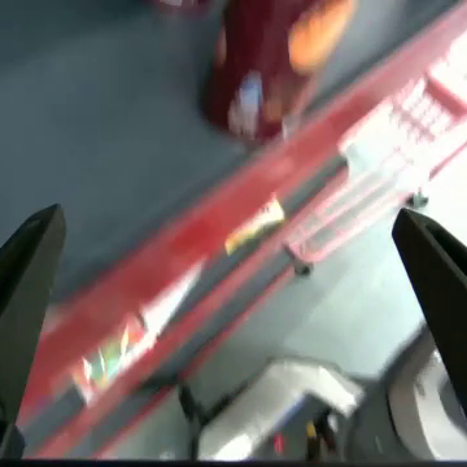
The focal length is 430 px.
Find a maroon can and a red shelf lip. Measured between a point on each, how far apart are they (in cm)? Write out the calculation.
Maroon can: pixel (280, 36), depth ≈ 20.1 cm
Red shelf lip: pixel (188, 240), depth ≈ 24.5 cm
Difference in the image plane ≈ 10.7 cm
Depth difference = 24.5 - 20.1 = 4.4 cm
Straight-line distance = √(difference in the image plane² + depth difference²) = √(10.7² + 4.4²) = 11.6 cm
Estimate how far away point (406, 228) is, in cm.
12.2
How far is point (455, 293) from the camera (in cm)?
9.8
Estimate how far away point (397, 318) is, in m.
1.32
